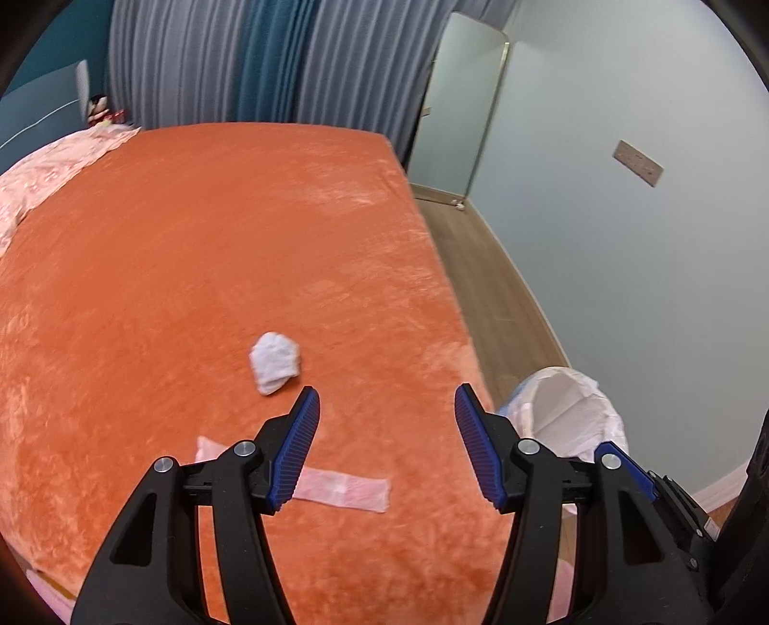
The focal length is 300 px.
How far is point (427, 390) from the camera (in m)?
0.396
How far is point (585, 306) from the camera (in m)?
1.061
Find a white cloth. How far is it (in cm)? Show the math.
Position in the image: (273, 356)
Endpoints: (267, 332), (283, 385)
Size in pixels = sqrt((283 - 267)^2 + (385 - 332)^2) = 55 px
Physical size ≈ 6.7 cm
Distance from the camera = focal length * physical size / size in pixels = 300 * 6.7 / 55 = 36.5 cm
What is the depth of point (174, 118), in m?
1.299
